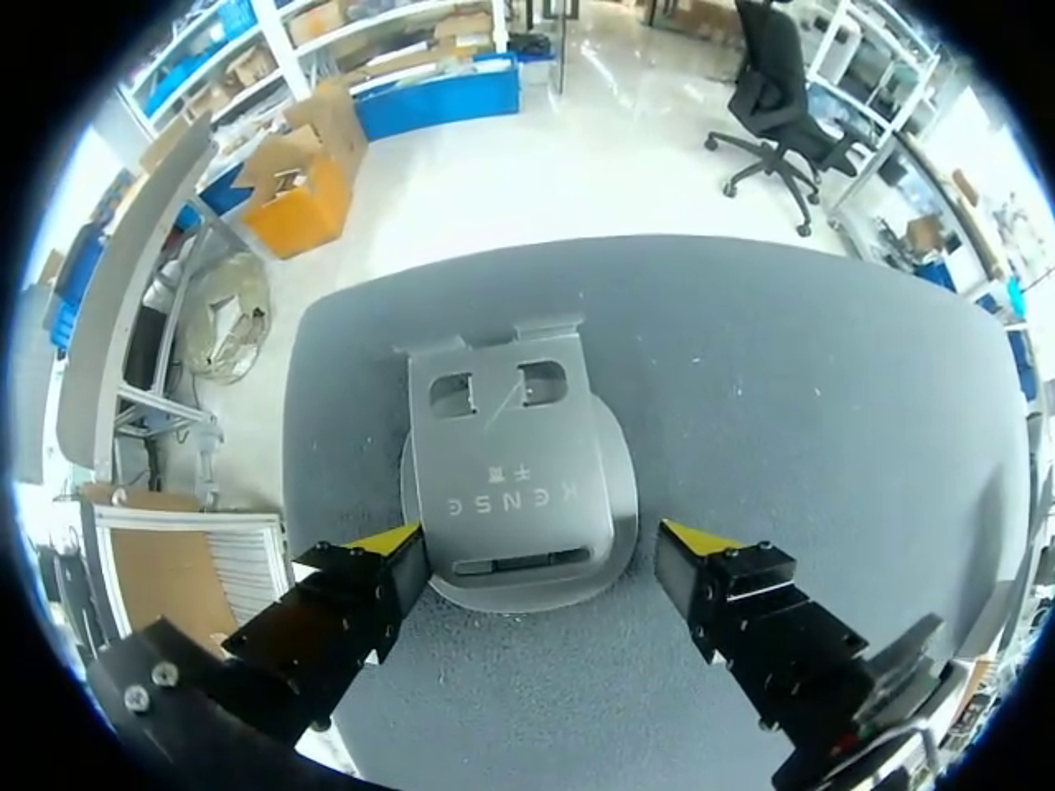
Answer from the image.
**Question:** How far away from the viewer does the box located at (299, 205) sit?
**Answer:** 33.8 inches

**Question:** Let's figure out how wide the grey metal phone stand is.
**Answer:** 3.4 inches

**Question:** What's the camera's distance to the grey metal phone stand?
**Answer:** 4.2 inches

